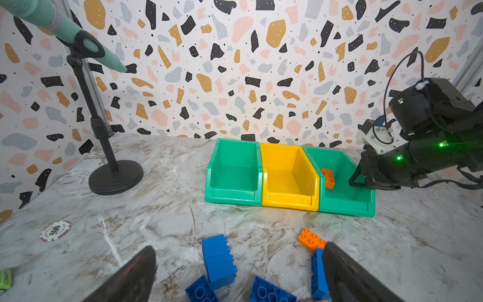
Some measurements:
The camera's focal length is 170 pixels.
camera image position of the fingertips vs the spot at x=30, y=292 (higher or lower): Higher
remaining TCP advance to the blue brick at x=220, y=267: 4 inches
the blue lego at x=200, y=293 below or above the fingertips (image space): Below
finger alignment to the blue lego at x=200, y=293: Left by 2 inches and down by 7 inches
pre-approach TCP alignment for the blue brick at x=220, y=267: Left by 1 inch and down by 6 inches
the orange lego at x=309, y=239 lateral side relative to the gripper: Right
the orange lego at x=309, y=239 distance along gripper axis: 6 inches
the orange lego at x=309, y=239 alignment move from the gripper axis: Right by 5 inches and down by 7 inches
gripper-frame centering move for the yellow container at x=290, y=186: Right by 6 inches and down by 7 inches
